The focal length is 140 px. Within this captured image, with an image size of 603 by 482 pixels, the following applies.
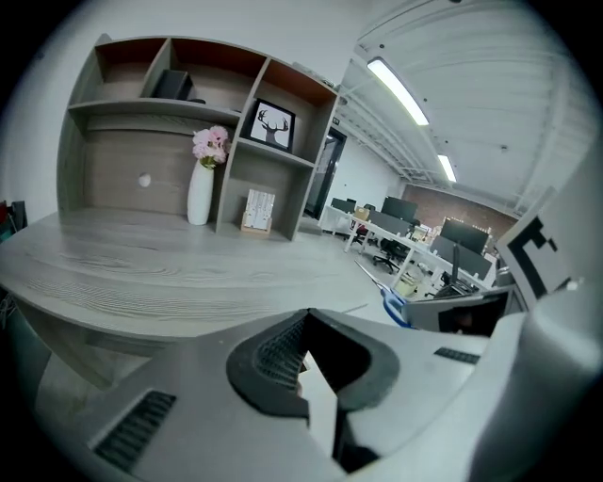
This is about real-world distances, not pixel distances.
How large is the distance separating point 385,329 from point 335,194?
398.2cm

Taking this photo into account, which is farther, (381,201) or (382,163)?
(381,201)

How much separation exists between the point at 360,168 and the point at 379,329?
4.495 m

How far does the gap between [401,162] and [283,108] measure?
4957 mm

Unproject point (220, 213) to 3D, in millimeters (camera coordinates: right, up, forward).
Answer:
(-237, 72, 363)

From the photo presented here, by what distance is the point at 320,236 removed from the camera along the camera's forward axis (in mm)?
3557

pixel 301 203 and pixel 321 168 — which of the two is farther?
pixel 321 168

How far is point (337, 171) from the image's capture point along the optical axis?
11.526 feet

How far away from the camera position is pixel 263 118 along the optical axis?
14.43 inches

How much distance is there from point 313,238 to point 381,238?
1553 mm

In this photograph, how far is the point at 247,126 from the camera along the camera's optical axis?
1.105 feet

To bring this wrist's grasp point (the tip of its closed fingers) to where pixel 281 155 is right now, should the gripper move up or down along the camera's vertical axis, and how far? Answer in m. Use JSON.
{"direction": "up", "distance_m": 0.300}

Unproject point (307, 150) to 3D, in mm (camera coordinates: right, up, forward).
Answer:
(10, 326, 475)

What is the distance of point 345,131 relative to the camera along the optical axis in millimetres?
3074

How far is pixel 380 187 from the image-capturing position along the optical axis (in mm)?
4311

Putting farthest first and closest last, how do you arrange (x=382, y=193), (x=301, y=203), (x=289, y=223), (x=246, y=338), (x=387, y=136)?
(x=382, y=193) > (x=387, y=136) > (x=289, y=223) > (x=301, y=203) > (x=246, y=338)

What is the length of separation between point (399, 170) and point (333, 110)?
506.4 cm

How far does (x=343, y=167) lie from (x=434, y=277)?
3440mm

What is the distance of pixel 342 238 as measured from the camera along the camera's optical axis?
4.068 meters

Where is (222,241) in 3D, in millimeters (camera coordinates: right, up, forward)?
(-220, -7, 353)

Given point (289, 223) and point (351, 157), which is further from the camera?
point (351, 157)

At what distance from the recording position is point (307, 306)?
236 millimetres

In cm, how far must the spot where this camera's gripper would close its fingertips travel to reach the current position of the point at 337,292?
21.4

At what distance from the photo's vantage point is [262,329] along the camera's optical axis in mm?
74

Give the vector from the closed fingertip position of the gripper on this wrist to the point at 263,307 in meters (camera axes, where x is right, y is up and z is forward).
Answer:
(-0.072, -0.054, 0.096)

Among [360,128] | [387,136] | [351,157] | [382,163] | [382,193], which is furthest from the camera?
[382,193]

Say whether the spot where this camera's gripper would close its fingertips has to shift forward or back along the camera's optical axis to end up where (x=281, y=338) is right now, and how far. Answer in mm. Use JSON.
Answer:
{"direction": "back", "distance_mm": 39}
